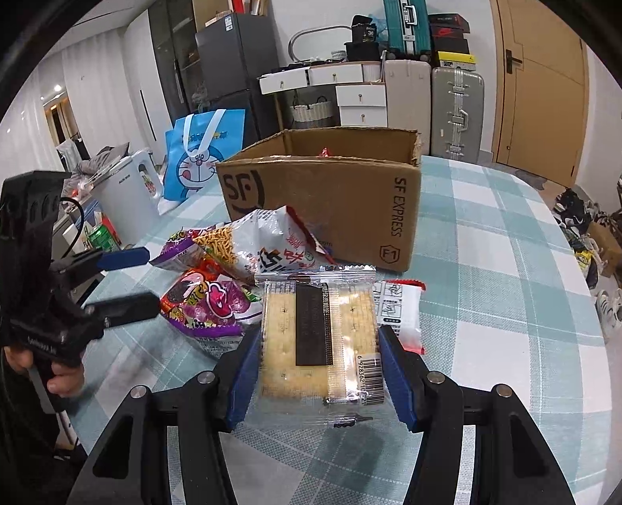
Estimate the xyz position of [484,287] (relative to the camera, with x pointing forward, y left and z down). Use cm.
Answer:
(18.6, -16.4, 3.1)

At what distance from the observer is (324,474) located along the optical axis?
10.1 cm

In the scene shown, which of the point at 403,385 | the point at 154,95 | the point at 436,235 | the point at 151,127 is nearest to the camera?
the point at 403,385

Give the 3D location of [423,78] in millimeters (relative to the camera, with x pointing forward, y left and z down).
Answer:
(1210, -738, -1207)

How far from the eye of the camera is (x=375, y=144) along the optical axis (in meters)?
0.289

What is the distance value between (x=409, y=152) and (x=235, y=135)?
47.0 centimetres

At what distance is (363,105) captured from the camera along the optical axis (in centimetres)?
153.6

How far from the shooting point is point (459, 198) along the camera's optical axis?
30.8 centimetres

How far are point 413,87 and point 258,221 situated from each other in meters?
1.754

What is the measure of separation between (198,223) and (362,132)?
0.283 metres

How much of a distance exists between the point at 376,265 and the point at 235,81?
2389 mm

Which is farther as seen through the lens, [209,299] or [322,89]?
[322,89]

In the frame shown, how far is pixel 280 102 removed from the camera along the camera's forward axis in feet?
6.537

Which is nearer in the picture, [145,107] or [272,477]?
[272,477]

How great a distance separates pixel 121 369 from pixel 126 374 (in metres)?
0.013

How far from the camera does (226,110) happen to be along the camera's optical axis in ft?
1.741

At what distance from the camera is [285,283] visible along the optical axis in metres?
0.125

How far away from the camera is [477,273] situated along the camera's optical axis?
20.1cm

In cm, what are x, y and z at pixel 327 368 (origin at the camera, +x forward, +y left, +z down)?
(9.4, -0.7, 4.9)

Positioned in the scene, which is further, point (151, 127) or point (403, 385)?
point (151, 127)

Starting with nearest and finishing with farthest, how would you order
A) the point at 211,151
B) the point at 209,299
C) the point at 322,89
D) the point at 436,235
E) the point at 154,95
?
1. the point at 209,299
2. the point at 436,235
3. the point at 211,151
4. the point at 322,89
5. the point at 154,95

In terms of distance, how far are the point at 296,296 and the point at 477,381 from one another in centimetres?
14.4

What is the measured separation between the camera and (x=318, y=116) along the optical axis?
1.768 m
